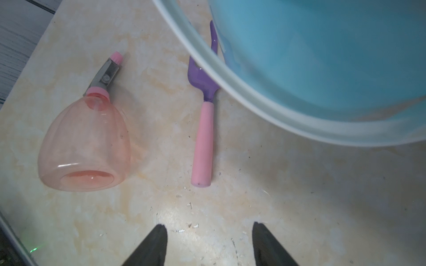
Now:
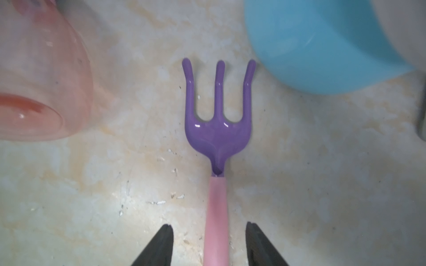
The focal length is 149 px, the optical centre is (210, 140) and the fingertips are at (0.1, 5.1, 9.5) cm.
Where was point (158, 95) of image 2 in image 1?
[174, 144]
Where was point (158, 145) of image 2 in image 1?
[176, 184]
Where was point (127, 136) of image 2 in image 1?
[155, 179]
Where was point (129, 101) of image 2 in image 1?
[155, 152]
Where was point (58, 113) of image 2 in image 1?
[111, 173]
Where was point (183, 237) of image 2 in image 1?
[200, 261]
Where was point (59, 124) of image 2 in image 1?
[112, 179]
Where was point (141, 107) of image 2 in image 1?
[163, 155]
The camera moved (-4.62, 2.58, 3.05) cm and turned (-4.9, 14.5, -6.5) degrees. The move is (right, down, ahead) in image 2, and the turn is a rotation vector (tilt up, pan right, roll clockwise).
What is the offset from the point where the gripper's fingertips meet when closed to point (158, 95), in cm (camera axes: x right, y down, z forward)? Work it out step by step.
In image 1: (174, 144)
Lens distortion: small, but non-square pixels can throw off triangulation
Depth ≈ 16.4 cm
Right of the camera ≈ -5.7 cm
Down from the camera ≈ -4.7 cm
From the fingertips = (right, down, depth) - fingertips = (-5.7, -4.7, 16.4) - (0.1, 5.1, 9.5) = (-5.8, -9.8, 6.9) cm
Would the fingertips close on that exact spot? no
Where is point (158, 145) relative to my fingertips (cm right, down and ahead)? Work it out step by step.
In image 1: (176, 184)
Lens distortion: small
With the camera's turn undone = (176, 184) rotated by (4.9, -14.5, 6.5) degrees = (130, 167)
Shift in x = 130 - 158 = -28 px
Pixels from centre = 130 - 210 = -80 px
Depth = (focal length × move right - pixels from centre × move ahead) / shift = (149 × (-4.62) - (-80) × 3.05) / (-28) = (-688.38 - (-244)) / (-28) = -444.38 / (-28) = 15.9 cm
Right of the camera = (x - centre x) × depth / focal length = (158 - 210) × 15.9 / 149 = -5.5 cm
Down from the camera = (y - centre y) × depth / focal length = (145 - 140) × 15.9 / 149 = 0.5 cm
From the fingertips = (right, down, depth) - fingertips = (-5.5, 0.5, 15.9) - (0.1, 5.1, 9.5) = (-5.6, -4.6, 6.4) cm
Would the fingertips close on that exact spot? no
